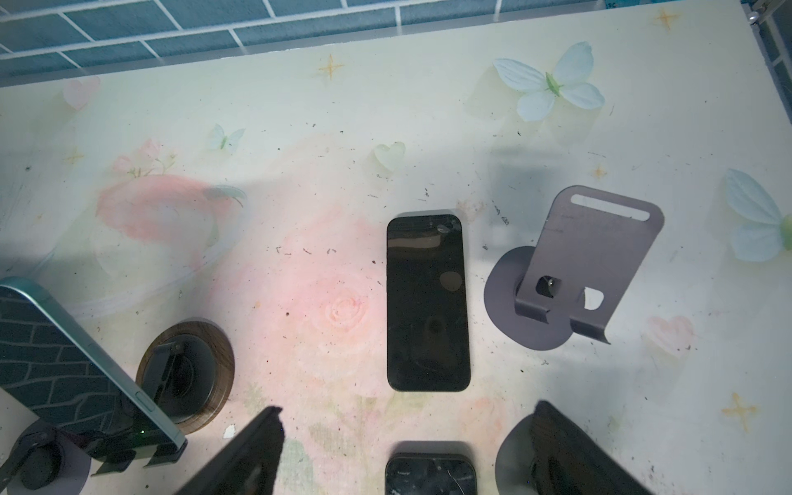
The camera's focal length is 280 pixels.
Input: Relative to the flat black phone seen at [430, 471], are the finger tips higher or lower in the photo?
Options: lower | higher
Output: higher
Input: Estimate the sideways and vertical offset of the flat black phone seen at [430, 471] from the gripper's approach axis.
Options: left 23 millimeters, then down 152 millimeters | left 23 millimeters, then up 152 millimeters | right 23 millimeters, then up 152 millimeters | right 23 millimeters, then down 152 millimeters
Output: right 23 millimeters, then down 152 millimeters
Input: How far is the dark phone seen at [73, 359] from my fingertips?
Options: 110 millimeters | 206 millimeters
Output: 206 millimeters
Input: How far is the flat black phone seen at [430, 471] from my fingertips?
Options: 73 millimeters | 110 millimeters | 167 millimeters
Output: 167 millimeters
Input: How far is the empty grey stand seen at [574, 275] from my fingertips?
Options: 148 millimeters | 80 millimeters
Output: 148 millimeters
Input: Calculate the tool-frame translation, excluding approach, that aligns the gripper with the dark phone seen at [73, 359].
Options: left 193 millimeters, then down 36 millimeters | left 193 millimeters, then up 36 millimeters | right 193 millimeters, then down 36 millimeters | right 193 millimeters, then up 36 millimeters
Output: left 193 millimeters, then down 36 millimeters
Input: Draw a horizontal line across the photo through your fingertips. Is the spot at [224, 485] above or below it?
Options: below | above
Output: below
